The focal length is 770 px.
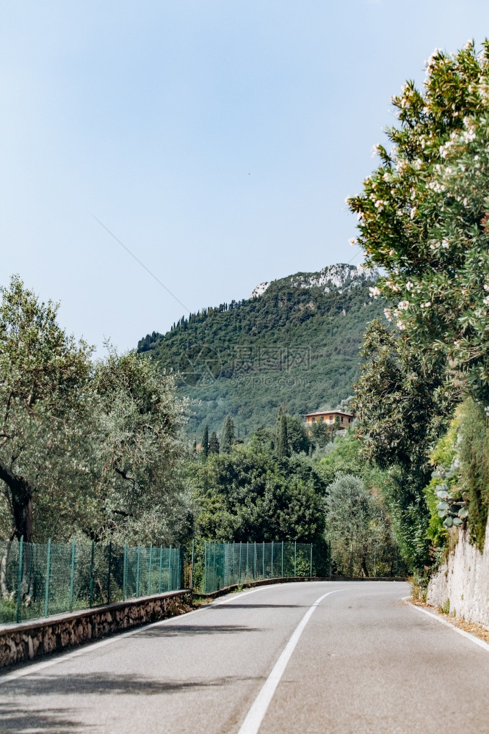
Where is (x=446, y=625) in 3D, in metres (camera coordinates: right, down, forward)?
(4.17, 5.33, 15.89)

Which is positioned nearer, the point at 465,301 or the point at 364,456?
the point at 465,301

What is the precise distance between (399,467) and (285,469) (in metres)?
46.7

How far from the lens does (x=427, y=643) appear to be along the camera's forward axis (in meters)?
12.2

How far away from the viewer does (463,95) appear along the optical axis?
14.2m

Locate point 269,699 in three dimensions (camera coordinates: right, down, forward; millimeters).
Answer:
(229, 3009, 6973)

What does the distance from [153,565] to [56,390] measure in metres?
5.09

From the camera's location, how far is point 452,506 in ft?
60.7

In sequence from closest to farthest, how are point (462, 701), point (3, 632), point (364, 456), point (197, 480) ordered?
1. point (462, 701)
2. point (3, 632)
3. point (364, 456)
4. point (197, 480)

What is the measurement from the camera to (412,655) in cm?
1045

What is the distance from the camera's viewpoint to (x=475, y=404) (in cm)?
1602

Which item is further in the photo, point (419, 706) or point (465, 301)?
point (465, 301)

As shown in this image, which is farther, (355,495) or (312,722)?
(355,495)

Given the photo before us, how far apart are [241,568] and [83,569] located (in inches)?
1054

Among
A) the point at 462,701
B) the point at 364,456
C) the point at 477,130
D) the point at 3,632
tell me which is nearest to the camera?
the point at 462,701

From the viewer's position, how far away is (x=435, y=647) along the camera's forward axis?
38.2ft

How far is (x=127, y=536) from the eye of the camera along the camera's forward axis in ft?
87.0

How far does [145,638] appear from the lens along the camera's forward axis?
1324 centimetres

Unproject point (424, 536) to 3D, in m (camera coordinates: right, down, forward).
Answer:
(6.21, 5.83, 26.56)

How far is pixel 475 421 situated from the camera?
16172mm

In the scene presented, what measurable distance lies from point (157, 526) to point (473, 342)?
1708cm

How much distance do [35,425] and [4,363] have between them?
174 cm

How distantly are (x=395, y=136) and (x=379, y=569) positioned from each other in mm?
57076
